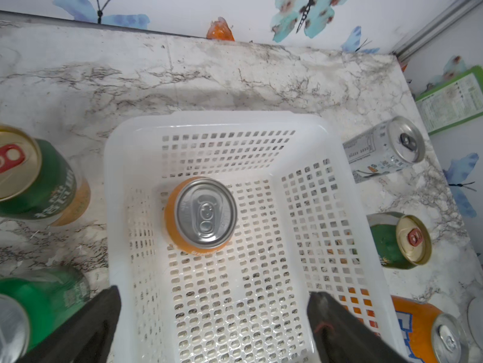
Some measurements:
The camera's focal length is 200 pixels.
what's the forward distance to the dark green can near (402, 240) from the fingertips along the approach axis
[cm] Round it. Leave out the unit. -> 12
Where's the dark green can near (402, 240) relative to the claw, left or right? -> right
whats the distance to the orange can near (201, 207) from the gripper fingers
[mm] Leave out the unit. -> 79
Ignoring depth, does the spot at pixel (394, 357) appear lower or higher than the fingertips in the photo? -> Lower
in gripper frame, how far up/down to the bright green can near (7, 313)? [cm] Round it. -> 3 down
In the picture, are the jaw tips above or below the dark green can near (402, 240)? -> Below
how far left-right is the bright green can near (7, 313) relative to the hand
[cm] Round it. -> 13 to the left
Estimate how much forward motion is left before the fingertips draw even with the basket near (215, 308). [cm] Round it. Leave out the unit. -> 10
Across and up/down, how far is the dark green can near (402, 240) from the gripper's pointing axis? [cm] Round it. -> 22 to the right, then 7 down
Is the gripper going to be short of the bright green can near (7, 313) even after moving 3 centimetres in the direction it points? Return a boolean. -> False
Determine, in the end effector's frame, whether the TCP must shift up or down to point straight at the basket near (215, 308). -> down
